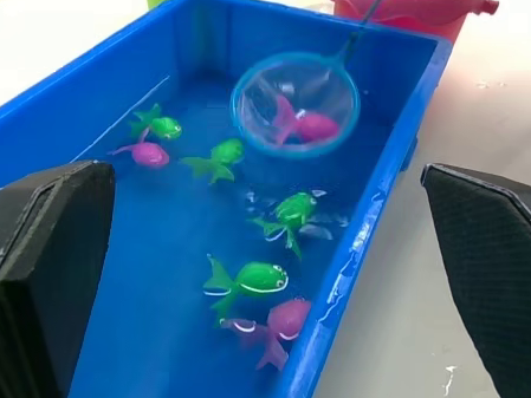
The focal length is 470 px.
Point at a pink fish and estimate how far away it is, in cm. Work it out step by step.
Position in the image: (311, 125)
Edges: (274, 120), (326, 116)
Span in pixels = √((326 − 274)² + (120 − 116)²) = 52 px
Actual span ≈ 3.1 cm
Distance = focal length × actual span / span in pixels = 470 × 3.1 / 52 = 28.0 cm
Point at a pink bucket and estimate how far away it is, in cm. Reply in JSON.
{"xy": [429, 0], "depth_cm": 29.3}
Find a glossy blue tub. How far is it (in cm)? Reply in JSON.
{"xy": [159, 376], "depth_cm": 19.8}
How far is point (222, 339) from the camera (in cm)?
20.8
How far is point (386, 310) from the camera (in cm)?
22.2
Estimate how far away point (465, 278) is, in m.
0.08
